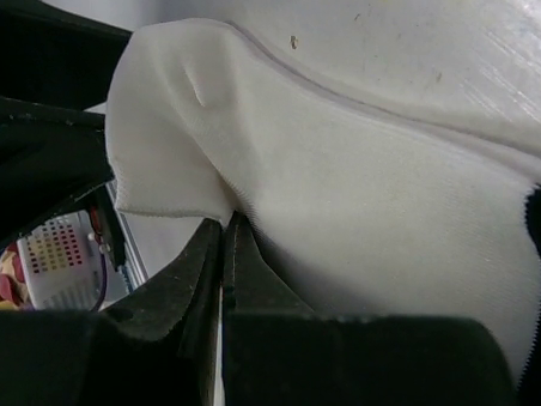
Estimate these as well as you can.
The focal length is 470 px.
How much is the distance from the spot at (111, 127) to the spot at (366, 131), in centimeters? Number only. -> 7.9
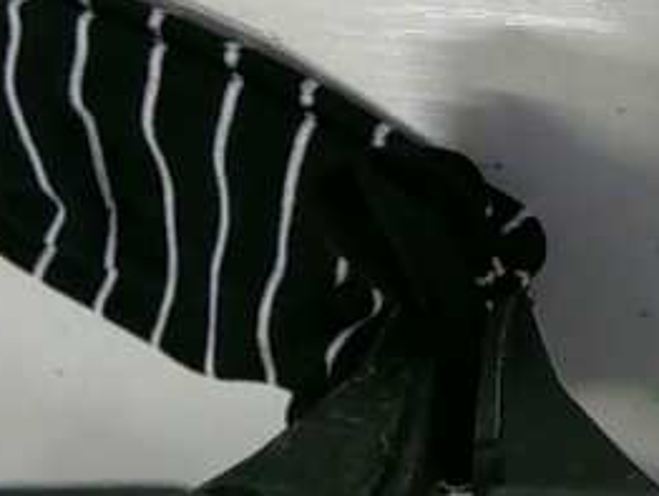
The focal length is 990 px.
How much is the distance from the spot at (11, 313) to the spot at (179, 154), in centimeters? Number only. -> 11.2
